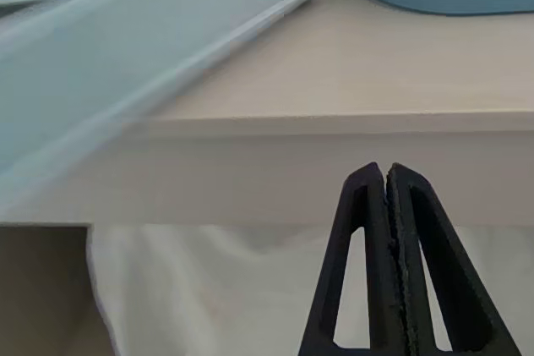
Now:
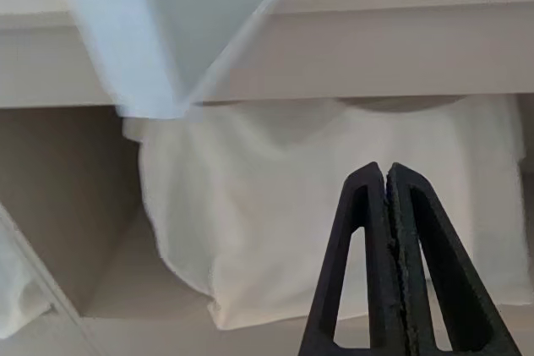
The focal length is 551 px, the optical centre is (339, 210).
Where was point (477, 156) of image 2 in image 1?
[497, 264]
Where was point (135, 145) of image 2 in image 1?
hidden
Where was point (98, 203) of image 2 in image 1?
[50, 286]
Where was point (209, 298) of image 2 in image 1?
out of view
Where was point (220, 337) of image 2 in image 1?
out of view
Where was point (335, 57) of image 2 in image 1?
[317, 183]
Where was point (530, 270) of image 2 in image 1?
out of view
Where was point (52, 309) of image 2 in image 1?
out of view
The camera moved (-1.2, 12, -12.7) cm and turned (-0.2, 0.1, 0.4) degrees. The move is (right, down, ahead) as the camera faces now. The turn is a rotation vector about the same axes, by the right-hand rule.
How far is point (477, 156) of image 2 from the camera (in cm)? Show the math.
In image 1: (497, 264)
Lens distortion: small
Corrected for the turn = (497, 264) rotated by (0.2, -0.1, -0.4) degrees = (496, 261)
Disparity in y = 261 - 156 = 105 px
Pixels from centre = 261 - 210 = 51 px
Depth = (focal length * move down - pixels from centre * move ahead) / disparity = (551 * 12 - 51 * (-12.7)) / 105 = (6612 - (-647.7)) / 105 = 7259.7 / 105 = 69.1 cm
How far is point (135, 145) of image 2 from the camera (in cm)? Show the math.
In image 1: hidden, so can't triangulate
Estimated depth ≈ 100.8 cm
